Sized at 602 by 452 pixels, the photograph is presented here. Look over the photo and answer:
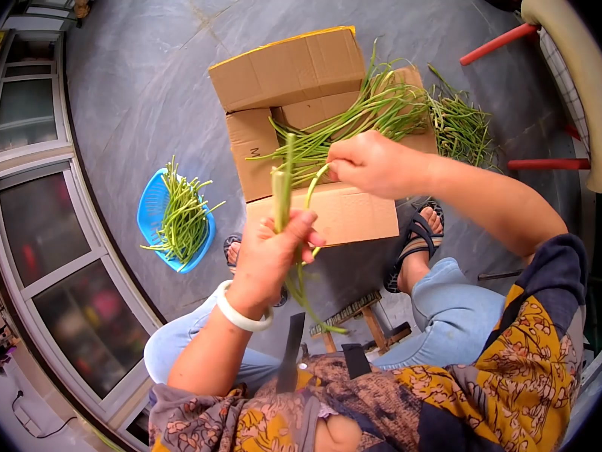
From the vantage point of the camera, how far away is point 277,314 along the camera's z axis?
76.6cm

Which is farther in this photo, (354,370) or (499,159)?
(499,159)

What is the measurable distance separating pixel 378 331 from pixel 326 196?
0.404 m

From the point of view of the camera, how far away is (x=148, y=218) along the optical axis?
661mm

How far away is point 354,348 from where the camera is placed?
281mm

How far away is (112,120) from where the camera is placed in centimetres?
66.6

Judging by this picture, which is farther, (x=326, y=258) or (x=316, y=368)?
(x=326, y=258)

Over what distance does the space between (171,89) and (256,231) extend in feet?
2.211

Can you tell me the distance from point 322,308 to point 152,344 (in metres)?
0.528

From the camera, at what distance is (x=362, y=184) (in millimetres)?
236

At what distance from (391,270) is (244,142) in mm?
501

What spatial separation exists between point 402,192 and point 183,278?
0.846 metres

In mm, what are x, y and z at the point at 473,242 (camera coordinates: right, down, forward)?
(510, 51, 543)

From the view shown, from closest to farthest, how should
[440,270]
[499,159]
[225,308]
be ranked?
[225,308] → [440,270] → [499,159]

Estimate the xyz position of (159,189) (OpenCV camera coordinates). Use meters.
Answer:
(-0.460, -0.118, 0.648)

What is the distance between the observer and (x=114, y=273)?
2.511ft

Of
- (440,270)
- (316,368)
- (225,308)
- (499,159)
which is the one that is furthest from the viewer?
(499,159)

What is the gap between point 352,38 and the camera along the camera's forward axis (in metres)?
0.338

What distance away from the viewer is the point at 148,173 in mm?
691

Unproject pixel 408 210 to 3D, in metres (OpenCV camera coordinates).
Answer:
(0.283, -0.039, 0.562)

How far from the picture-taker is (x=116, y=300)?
0.738 meters

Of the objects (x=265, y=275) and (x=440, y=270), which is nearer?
(x=265, y=275)

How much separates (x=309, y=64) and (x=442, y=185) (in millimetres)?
364
